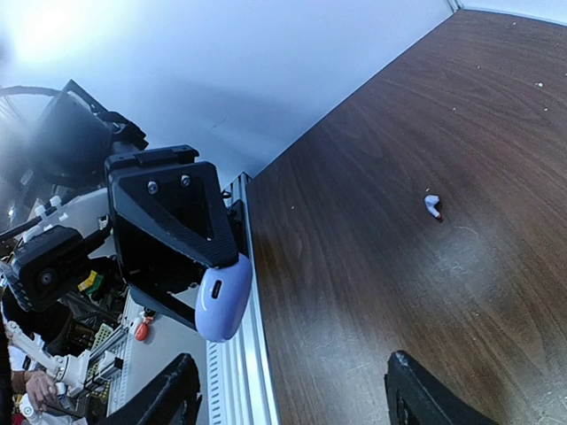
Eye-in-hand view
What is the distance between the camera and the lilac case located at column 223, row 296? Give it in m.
around 0.129 meters
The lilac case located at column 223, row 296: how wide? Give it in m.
around 0.023 meters
